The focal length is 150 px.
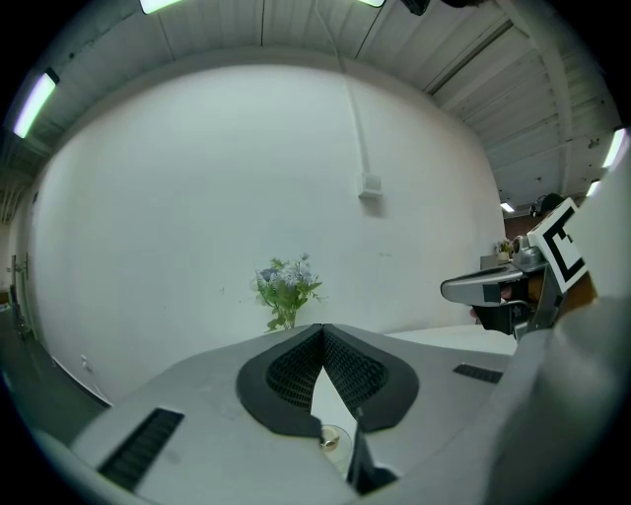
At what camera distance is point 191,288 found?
14.87 inches

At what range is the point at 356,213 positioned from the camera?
51.2 centimetres

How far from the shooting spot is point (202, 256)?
392mm

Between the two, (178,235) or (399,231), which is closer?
(178,235)

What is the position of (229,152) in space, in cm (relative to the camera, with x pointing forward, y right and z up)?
(41.8, -30.9, 35.0)

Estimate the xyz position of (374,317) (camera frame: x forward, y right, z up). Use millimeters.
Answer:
(507, 209, -241)

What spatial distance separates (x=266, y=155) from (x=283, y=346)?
56.2 centimetres

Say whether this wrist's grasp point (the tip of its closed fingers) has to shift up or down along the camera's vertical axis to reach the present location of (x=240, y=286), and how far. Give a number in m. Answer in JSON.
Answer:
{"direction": "down", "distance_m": 0.050}

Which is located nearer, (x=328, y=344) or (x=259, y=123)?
(x=328, y=344)

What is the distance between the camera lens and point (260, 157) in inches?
17.43

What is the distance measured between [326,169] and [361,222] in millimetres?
230

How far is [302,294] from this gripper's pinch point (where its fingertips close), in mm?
197

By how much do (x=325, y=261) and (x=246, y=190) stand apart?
13.52 inches

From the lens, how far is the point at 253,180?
0.436 m

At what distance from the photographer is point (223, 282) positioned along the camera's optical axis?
15.89 inches

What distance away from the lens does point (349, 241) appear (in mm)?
501

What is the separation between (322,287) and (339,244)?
154 mm

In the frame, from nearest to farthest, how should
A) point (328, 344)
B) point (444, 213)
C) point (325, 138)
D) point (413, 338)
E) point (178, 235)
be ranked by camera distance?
1. point (328, 344)
2. point (178, 235)
3. point (413, 338)
4. point (325, 138)
5. point (444, 213)

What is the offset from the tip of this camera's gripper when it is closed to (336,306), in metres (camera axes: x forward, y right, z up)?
(0.369, 0.056, -0.127)

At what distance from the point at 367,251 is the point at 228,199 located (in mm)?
498

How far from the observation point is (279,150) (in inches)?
18.02

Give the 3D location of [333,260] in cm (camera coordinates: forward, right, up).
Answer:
(48.5, 5.3, -2.8)

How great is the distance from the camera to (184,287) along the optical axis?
0.372m

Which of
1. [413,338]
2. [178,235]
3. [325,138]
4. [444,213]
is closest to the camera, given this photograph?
[178,235]

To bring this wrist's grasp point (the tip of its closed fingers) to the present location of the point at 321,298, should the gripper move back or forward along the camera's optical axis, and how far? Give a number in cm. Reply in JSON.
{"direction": "forward", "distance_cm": 35.9}

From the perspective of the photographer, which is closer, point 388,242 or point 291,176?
point 291,176

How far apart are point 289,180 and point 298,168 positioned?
0.186ft
